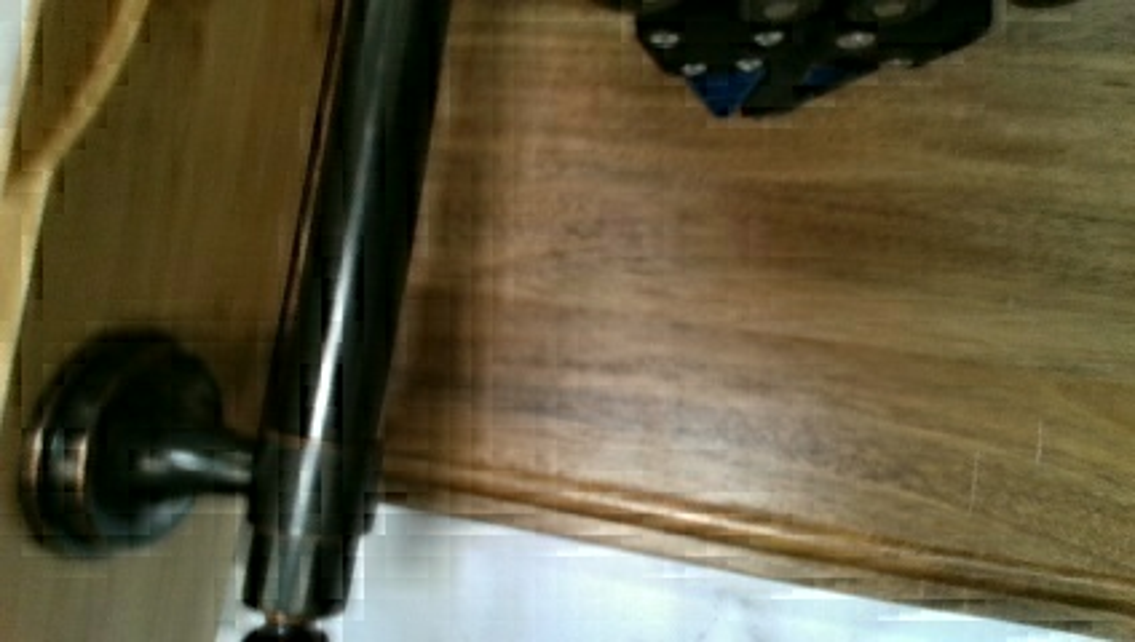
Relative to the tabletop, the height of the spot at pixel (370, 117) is 2.8 inches.
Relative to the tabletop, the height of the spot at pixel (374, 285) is 2.7 inches.
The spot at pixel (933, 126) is 0.0 inches above the tabletop.
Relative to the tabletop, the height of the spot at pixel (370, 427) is 2.6 inches.
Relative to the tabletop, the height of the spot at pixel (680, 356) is 0.0 inches.
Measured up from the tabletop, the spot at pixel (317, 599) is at 2.8 inches.
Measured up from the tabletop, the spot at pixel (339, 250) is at 2.8 inches.
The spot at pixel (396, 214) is 2.6 inches above the tabletop.
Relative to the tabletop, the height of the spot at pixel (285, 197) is 0.7 inches.
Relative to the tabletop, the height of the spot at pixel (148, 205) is 2.8 inches.
